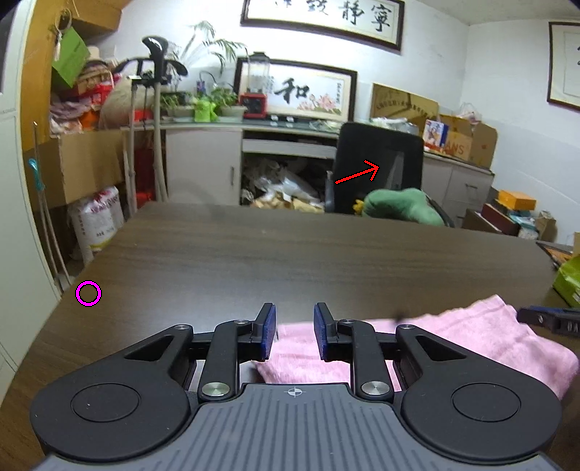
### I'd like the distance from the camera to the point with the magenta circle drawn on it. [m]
0.23 metres

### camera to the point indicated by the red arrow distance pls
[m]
1.22 metres

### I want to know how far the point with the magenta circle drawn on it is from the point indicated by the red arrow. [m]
1.24 metres

